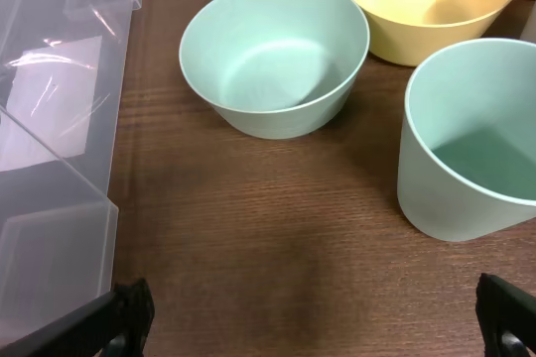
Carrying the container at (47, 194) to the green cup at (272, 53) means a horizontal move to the right in the frame.
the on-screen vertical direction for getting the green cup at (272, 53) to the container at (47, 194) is down
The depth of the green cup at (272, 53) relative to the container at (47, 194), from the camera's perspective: farther.
